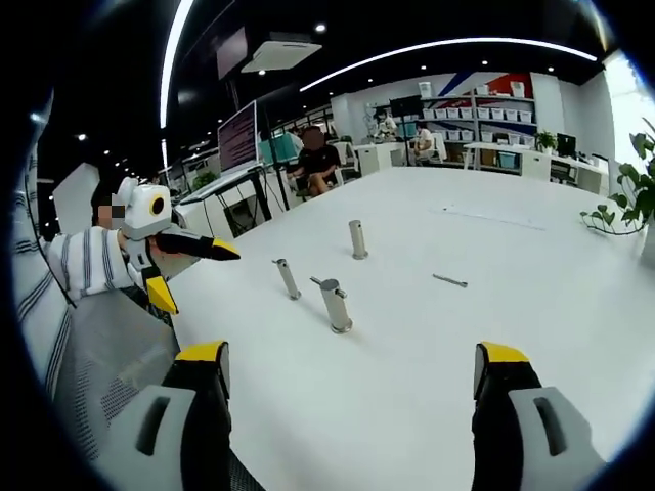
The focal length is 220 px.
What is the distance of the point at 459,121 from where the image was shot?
382.0 centimetres

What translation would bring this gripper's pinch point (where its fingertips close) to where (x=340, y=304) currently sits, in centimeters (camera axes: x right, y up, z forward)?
(-0.4, 0.7, 8.9)

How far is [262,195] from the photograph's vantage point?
0.897 metres

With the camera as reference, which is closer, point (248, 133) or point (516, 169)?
point (248, 133)

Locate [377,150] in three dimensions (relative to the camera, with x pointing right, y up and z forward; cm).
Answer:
(59.2, 161.4, 323.2)

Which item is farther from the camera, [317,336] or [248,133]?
[248,133]

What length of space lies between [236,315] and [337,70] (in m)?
5.041

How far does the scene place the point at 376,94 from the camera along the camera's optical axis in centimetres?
483.7

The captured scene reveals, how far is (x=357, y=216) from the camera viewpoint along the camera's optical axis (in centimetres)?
54.3

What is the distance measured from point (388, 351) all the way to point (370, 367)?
2.5cm

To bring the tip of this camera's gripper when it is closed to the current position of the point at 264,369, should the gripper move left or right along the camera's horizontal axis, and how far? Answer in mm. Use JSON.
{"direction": "left", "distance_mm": 87}

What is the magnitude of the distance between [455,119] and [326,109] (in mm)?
3705

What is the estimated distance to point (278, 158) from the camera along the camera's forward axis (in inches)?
70.50

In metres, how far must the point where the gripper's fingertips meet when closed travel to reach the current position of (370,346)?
0.095

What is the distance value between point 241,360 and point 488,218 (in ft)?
1.726

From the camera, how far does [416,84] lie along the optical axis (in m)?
4.051

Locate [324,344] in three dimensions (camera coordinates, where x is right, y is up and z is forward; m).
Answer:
(-0.017, -0.103, 0.223)

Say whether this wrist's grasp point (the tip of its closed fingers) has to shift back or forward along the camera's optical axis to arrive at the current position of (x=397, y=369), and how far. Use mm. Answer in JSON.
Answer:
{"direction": "forward", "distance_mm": 52}

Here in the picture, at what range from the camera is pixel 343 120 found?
17.993 feet

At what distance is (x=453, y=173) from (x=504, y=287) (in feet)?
2.480

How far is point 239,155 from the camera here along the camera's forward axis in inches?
27.71

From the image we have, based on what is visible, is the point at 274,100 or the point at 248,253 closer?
the point at 248,253

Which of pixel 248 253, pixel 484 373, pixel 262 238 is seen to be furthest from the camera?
pixel 262 238

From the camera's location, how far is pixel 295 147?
1.765 metres

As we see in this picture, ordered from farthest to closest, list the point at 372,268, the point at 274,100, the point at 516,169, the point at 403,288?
1. the point at 516,169
2. the point at 274,100
3. the point at 372,268
4. the point at 403,288

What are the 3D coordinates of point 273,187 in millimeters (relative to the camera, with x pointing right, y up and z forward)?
(-690, 647, 2104)

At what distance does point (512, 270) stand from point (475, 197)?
1.161ft
